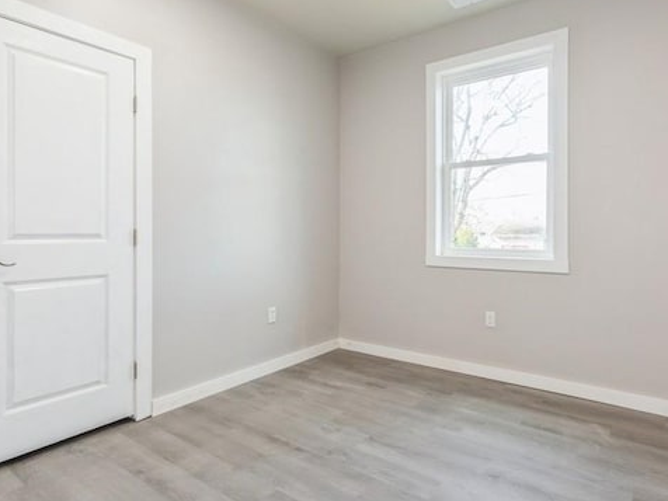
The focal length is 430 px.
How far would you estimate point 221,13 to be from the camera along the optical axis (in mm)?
3036

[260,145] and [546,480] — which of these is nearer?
[546,480]

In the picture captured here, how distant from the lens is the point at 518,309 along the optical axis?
3048 mm

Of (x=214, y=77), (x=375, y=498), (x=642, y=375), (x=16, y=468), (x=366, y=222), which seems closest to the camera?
(x=375, y=498)

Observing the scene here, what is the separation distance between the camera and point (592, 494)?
5.77 ft

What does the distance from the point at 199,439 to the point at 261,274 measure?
1328 mm

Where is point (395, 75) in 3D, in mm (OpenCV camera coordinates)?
(536, -1520, 3672)

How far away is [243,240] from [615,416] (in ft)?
8.81

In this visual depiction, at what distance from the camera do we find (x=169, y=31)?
2.75 metres

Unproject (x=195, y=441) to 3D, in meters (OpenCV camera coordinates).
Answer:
(-0.72, 1.00, 2.36)

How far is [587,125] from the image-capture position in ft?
8.91

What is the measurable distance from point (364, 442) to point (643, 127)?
8.17 feet

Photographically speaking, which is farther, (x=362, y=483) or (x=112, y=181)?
(x=112, y=181)

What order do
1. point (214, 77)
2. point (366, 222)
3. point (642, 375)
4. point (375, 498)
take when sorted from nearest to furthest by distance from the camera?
point (375, 498), point (642, 375), point (214, 77), point (366, 222)

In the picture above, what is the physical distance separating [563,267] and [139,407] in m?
2.82

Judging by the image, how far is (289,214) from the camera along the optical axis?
3.63 meters

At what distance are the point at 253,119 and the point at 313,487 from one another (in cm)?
250

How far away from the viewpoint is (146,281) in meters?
2.67

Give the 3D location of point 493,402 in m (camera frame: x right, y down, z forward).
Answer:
(1.04, 0.98, 2.76)

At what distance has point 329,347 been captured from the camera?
13.2 ft

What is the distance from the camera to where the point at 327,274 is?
402 cm

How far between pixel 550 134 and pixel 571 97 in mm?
264

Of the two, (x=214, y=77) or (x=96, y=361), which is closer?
(x=96, y=361)
